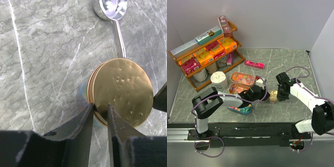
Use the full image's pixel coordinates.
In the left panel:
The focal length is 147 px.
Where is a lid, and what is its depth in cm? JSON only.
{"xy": [123, 89], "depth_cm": 16.4}
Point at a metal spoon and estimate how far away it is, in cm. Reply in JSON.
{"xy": [112, 9], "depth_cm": 24.9}
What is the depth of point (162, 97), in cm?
16.6
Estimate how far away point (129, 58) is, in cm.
26.9
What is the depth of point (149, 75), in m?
0.285
